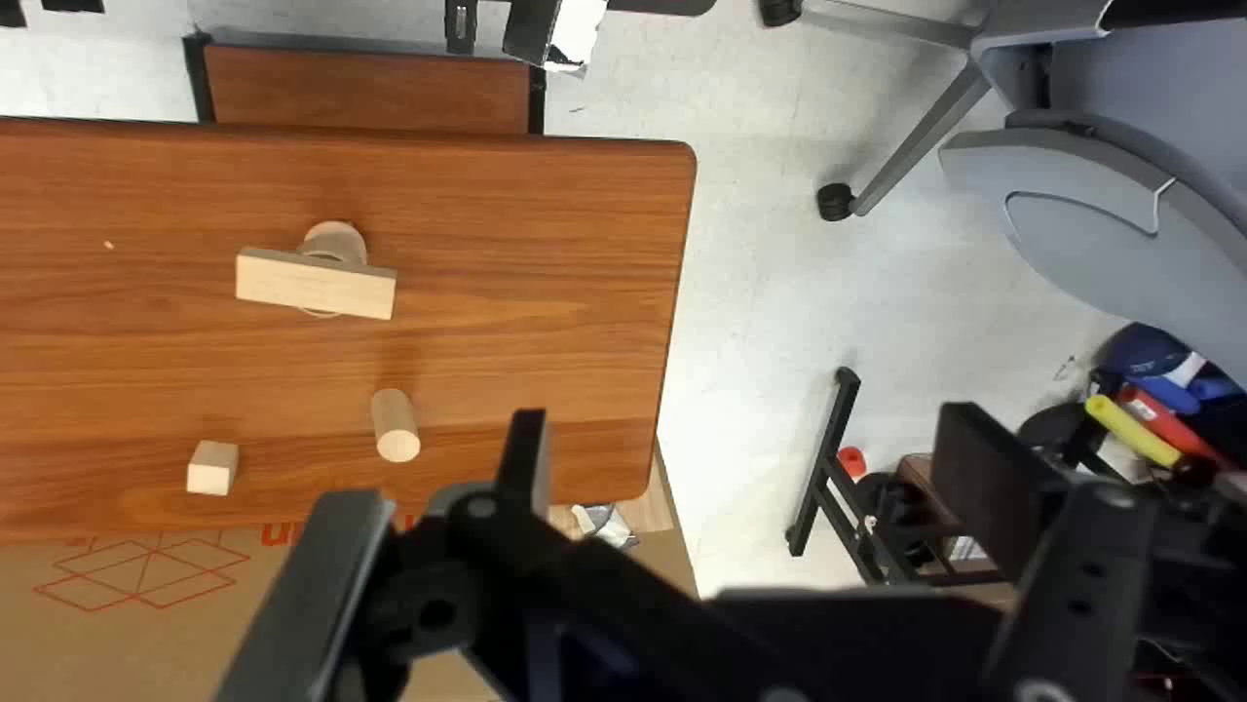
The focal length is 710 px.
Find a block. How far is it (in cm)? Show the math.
Position in the image: (214, 461)
Endpoints: (208, 493), (216, 441)
Size in the image = √((216 − 208)² + (493 − 441)²) = 53 px
Actual size ≈ 4.1 cm
Distance = focal length × actual size ÷ size in the image = 710 × 4.1 ÷ 53 = 54.9 cm
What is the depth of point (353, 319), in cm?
53.9
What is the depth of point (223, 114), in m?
1.050
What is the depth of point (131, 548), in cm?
60.9
